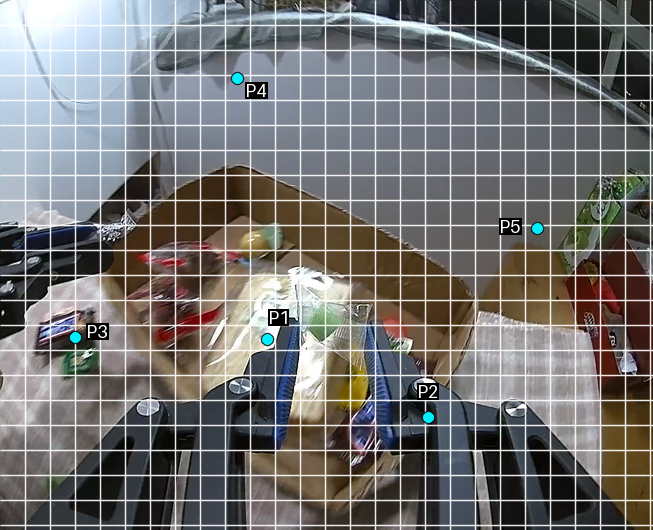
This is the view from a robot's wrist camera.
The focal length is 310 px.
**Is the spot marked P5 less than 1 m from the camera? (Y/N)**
Y.

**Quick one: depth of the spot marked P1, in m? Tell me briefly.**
The spot marked P1 sits about 0.191 m away.

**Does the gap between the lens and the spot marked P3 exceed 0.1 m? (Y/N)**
Y.

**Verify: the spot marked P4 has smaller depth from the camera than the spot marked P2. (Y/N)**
N.

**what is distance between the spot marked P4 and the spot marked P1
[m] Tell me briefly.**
Best guess: 0.572 m.

